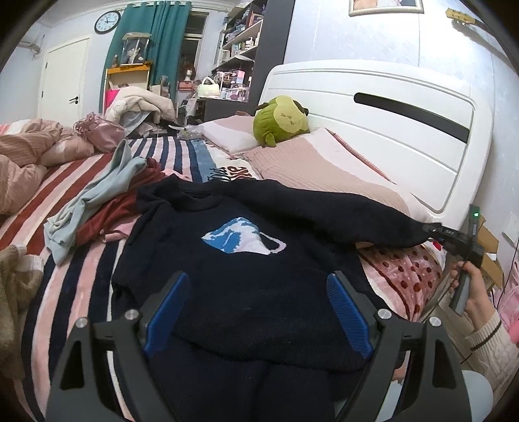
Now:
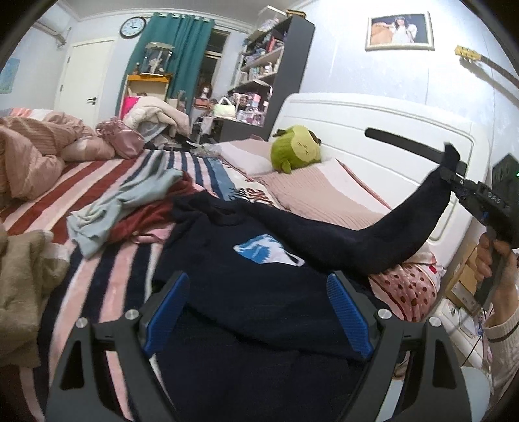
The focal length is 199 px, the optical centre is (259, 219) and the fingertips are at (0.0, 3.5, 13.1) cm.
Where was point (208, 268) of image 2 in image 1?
[173, 264]
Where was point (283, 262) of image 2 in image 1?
[254, 251]
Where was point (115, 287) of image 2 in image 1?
[83, 291]
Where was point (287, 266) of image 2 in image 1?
[259, 256]
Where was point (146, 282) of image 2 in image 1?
[109, 284]
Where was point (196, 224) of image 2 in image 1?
[157, 215]
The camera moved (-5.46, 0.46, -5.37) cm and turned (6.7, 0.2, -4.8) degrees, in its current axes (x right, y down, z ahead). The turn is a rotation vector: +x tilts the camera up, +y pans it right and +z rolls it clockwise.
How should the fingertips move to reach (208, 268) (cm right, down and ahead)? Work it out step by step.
Same point in image 1: (173, 264)
Lens distortion: too large to triangulate
Depth ≈ 28.9 cm
Right of the camera ≈ -7.7 cm
Down from the camera ≈ 7.4 cm
Offset = (right, down, depth) − fingertips = (-7.7, 7.4, 28.9) − (0.0, 3.5, 13.1) = (-7.7, 3.9, 15.8) cm
If I closed now, would that point be between the fingertips? no
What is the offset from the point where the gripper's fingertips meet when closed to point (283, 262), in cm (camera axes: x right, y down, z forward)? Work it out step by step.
Same point in image 1: (254, 251)
Lens distortion: small
Corrected for the turn = (254, 251) rotated by (-6.7, -0.2, 4.8) degrees = (249, 275)
Shift in x = 249 − 283 = -34 px
Pixels from centre = 249 − 259 = -10 px
Depth = (focal length × move right − pixels from centre × move ahead) / shift = (199 × (-5.46) − (-10) × (-5.37)) / (-34) = (-1086.54 − 53.7) / (-34) = -1140.24 / (-34) = 33.5 cm
Right of the camera ≈ 4.2 cm
Down from the camera ≈ 7.5 cm
Offset = (right, down, depth) − fingertips = (4.2, 7.5, 33.5) − (0.0, 3.5, 13.1) = (4.2, 4.0, 20.4) cm
If I closed now, would that point be between the fingertips? no
